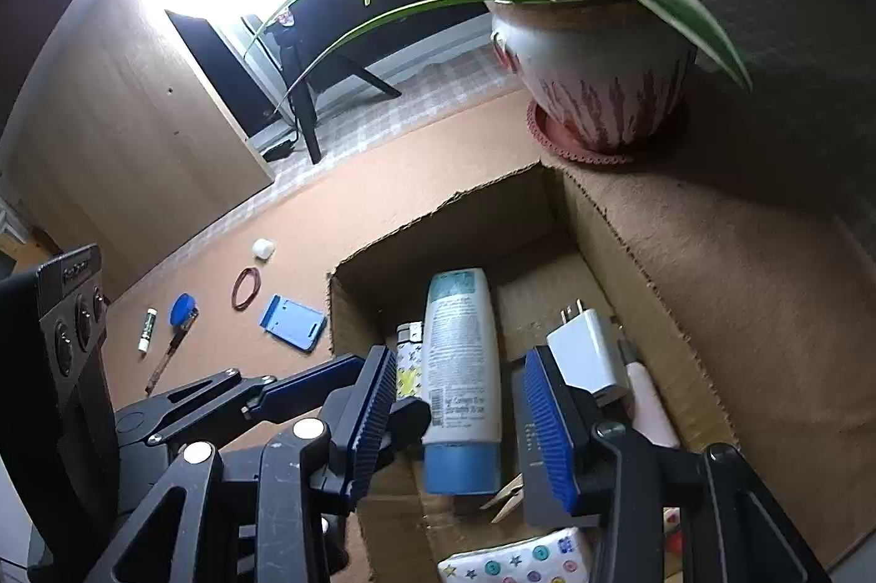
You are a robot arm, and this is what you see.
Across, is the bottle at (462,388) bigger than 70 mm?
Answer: no
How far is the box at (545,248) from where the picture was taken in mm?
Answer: 266 mm
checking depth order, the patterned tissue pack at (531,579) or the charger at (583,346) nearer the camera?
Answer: the patterned tissue pack
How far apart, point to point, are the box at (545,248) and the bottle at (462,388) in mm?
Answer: 116 mm
